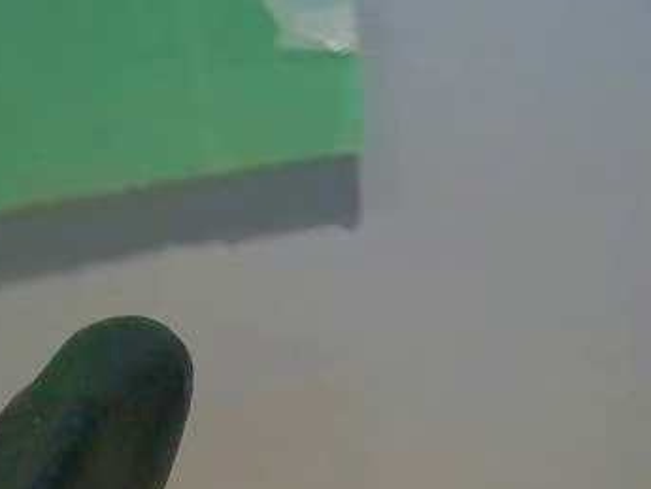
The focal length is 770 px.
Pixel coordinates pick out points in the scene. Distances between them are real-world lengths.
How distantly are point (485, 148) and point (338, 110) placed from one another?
0.087 meters

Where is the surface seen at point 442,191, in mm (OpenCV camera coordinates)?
(65, -29, 427)

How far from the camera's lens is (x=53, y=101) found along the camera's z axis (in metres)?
0.352

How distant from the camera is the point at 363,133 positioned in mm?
398

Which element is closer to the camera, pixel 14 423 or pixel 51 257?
pixel 14 423

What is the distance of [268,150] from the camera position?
0.387 metres

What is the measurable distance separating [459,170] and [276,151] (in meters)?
0.103

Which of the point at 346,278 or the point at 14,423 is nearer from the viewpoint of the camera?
the point at 14,423

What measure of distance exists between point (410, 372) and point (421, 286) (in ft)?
0.220

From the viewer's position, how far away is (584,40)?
39.8 centimetres

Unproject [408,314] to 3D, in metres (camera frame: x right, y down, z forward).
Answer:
(0.051, 0.043, 0.467)

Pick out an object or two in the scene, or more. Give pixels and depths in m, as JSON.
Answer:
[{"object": "green board", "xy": [44, 17], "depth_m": 0.335}]

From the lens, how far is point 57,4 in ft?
1.095

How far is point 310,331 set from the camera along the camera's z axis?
0.457m

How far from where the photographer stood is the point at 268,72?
0.366 meters

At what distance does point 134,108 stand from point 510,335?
0.272 m

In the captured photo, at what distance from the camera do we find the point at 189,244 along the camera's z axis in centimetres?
41.2
